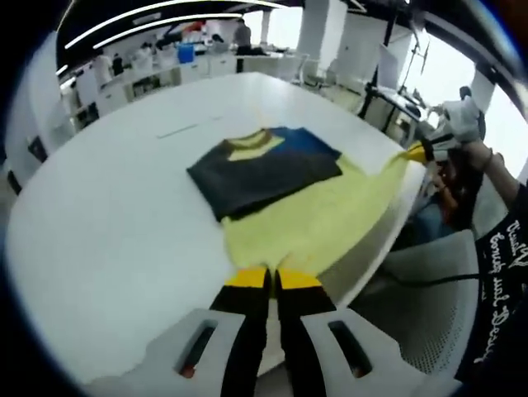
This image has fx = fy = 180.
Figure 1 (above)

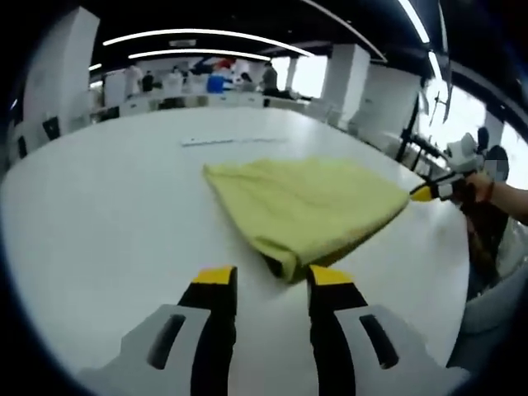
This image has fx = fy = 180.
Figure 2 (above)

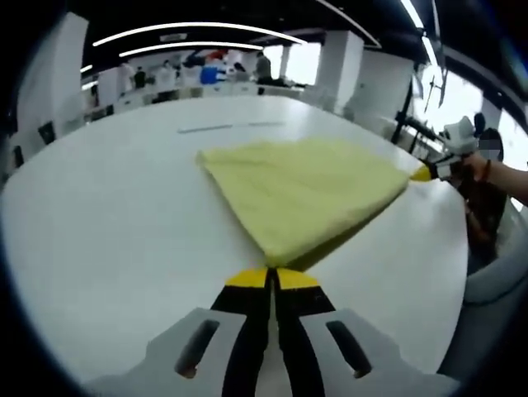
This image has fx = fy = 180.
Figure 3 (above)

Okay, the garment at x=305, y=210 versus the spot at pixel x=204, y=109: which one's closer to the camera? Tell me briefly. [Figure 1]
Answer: The garment at x=305, y=210, by the look of it.
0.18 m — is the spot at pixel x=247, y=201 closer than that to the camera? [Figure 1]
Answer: Nope
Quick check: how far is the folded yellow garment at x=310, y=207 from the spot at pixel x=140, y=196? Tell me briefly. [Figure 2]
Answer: Around 0.234 m, point to point.
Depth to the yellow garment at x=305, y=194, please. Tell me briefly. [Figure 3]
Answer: It's 0.203 m away.
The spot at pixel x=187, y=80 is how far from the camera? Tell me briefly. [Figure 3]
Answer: It's roughly 1.711 m from the lens.
